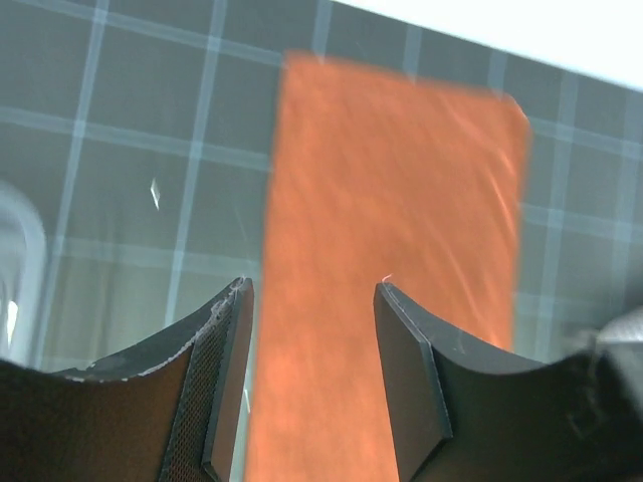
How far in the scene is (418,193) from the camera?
1.415ft

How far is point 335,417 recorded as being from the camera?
0.40 metres

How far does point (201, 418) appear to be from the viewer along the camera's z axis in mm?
85

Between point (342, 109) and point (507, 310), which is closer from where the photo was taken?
point (342, 109)

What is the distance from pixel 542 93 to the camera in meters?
0.47

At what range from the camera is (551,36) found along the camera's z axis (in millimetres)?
440

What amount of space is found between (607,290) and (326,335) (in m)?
0.36

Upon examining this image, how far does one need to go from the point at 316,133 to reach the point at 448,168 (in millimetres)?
154

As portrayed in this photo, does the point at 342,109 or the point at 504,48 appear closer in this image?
the point at 342,109

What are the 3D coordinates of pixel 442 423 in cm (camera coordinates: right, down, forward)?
(2.2, 3.3, 7.2)

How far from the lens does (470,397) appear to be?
5.8 cm

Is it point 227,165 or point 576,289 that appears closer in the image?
point 227,165

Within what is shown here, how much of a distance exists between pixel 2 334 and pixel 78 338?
0.179 ft

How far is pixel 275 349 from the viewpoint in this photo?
38.9cm

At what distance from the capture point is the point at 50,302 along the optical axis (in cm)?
34.6

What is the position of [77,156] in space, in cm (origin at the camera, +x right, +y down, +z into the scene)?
(-22.2, -7.9, 35.5)

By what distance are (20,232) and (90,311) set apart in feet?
0.30

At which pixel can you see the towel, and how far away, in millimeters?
(392, 201), 424 millimeters
